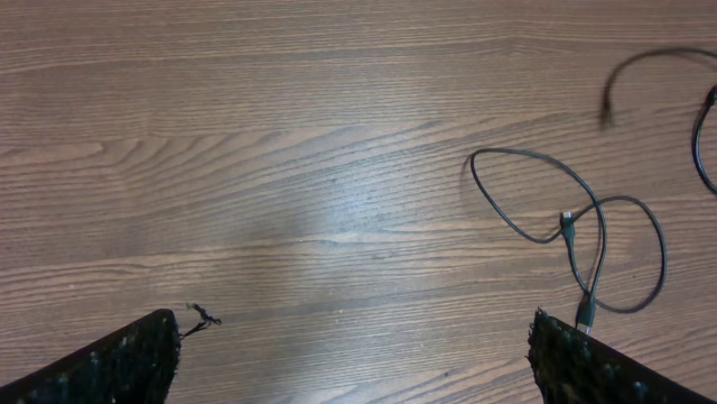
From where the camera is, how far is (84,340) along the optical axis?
1.191 feet

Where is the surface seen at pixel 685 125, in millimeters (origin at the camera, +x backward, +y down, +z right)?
(-477, -102, 430)

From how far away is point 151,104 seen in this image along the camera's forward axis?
15.58 inches

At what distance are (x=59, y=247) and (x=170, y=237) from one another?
0.109 metres

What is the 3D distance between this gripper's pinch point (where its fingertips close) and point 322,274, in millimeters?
310

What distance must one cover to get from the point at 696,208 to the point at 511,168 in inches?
10.11

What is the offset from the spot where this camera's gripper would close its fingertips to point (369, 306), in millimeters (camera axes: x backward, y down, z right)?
(-306, 81, 11)

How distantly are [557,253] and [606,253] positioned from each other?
0.217 ft

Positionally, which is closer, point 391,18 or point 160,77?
point 160,77

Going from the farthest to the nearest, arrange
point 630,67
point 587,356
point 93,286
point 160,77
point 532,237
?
point 630,67 > point 532,237 > point 160,77 > point 93,286 > point 587,356

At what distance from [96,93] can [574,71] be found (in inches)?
22.35

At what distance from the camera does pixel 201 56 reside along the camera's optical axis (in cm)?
40.8

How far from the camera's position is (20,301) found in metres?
0.360

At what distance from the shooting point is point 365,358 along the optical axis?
0.395 metres

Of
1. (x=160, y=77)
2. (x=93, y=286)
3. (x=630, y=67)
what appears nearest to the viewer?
(x=93, y=286)

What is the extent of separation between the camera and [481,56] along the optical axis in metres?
0.451

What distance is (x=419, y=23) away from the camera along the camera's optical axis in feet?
1.462

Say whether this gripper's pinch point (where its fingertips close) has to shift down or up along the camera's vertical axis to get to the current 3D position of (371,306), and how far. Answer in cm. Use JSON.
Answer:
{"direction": "down", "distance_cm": 8.1}

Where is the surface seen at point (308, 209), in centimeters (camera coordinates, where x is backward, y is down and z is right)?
(-40.4, 0.7, -5.7)

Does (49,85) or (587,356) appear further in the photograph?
(49,85)

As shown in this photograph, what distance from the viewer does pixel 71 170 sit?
0.378 m

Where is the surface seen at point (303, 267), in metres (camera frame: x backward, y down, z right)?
(-0.397, 0.071, -0.062)

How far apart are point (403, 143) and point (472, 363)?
0.262 m

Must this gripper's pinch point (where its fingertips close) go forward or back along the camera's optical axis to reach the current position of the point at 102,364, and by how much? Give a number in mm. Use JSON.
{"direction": "back", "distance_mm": 28}

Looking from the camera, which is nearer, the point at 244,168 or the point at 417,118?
the point at 244,168

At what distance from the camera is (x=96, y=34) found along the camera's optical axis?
0.397 metres

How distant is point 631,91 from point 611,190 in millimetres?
137
